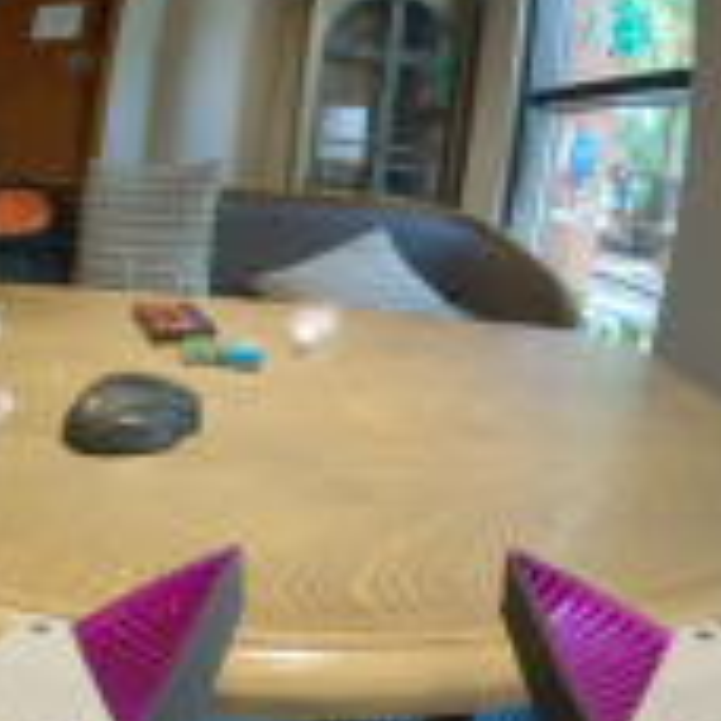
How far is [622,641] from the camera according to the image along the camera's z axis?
97 mm

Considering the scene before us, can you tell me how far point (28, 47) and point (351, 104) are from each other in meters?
1.965

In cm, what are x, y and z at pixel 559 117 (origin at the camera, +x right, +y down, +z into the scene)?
(84.8, -104.5, 210.3)

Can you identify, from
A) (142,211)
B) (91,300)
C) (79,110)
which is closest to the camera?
(91,300)

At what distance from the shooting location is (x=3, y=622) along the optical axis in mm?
200

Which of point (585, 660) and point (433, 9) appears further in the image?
point (433, 9)

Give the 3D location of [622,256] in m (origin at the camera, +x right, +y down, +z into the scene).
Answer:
(0.917, -0.366, 1.764)

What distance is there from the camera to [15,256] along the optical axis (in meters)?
1.279

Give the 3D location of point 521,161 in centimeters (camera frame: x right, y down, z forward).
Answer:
(71.2, -88.5, 227.6)

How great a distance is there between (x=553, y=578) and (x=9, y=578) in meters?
0.259

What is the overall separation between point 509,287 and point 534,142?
1.084 metres

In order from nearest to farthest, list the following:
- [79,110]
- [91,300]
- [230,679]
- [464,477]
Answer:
[230,679] < [464,477] < [91,300] < [79,110]

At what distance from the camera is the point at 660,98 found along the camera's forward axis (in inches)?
56.69

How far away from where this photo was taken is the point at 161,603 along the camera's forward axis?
0.381 feet

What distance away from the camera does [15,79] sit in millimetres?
2417

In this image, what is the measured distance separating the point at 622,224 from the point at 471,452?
1638mm

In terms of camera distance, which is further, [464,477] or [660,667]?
[464,477]

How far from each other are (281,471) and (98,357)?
282mm

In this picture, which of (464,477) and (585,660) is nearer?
(585,660)

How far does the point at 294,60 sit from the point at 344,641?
9.773ft

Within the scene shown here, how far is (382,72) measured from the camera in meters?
2.421

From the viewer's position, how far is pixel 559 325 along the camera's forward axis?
1.334 m

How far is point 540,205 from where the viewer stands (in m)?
2.319
